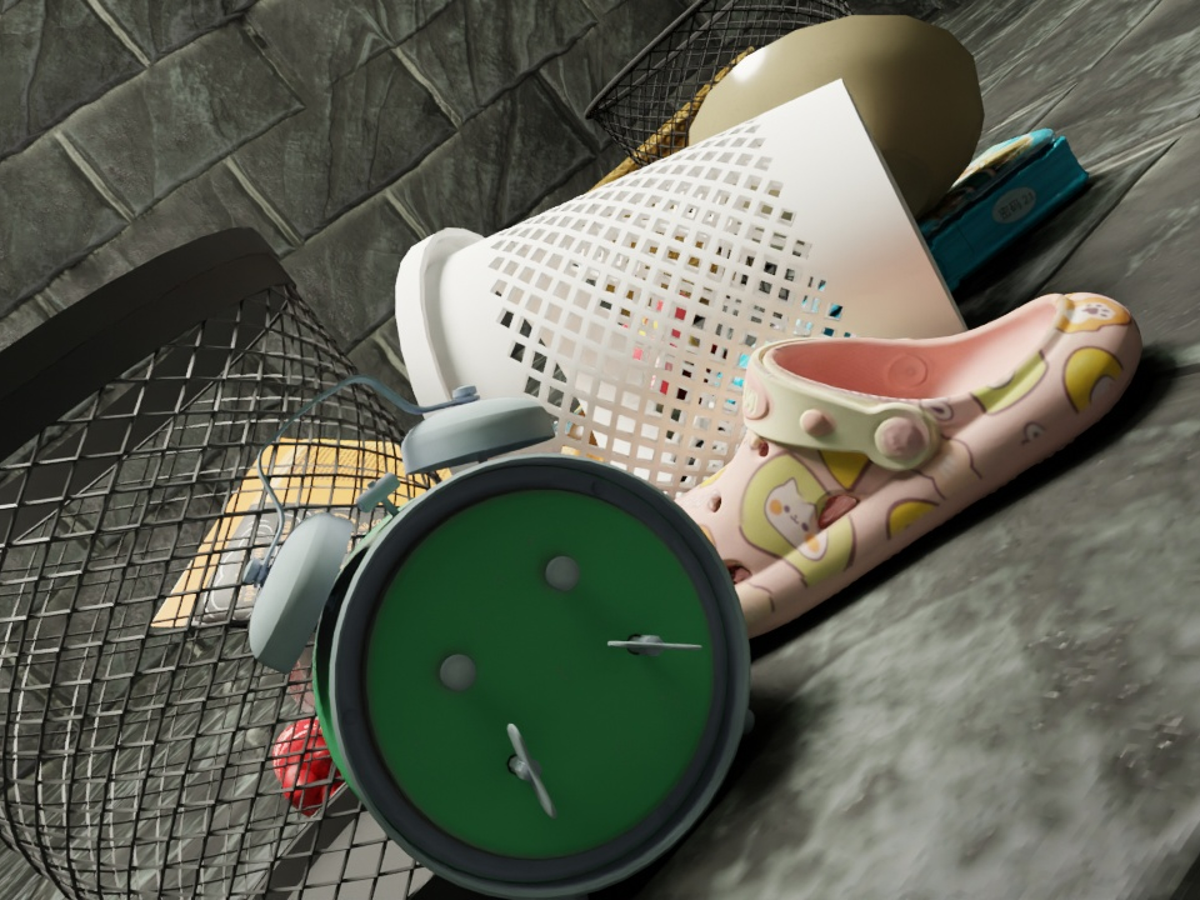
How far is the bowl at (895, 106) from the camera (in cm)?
59.0
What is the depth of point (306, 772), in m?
0.62
